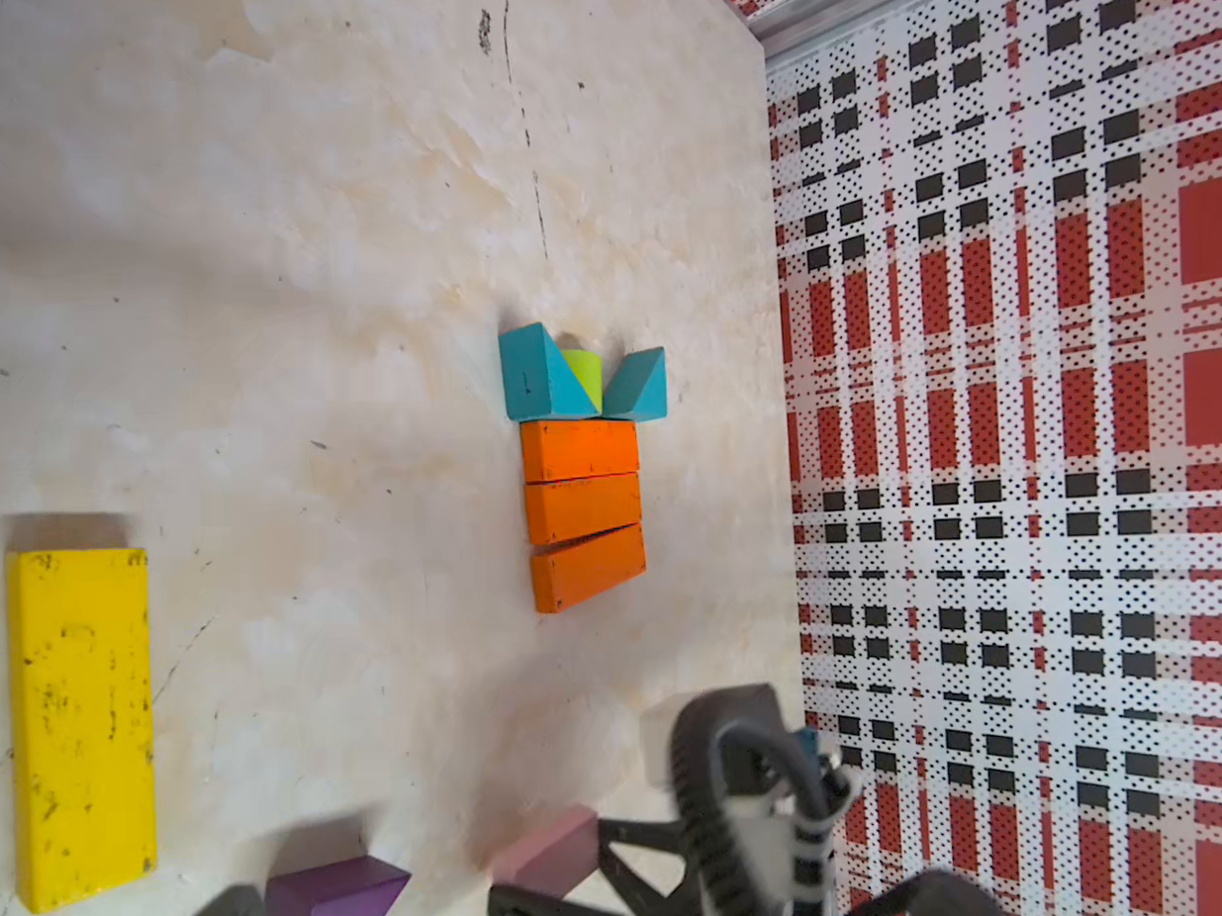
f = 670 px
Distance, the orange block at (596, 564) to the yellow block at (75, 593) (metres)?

Around 0.235 metres.

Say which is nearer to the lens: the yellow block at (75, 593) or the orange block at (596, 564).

That would be the yellow block.

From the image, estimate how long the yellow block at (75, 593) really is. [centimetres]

Roughly 8.7 centimetres at its longest.

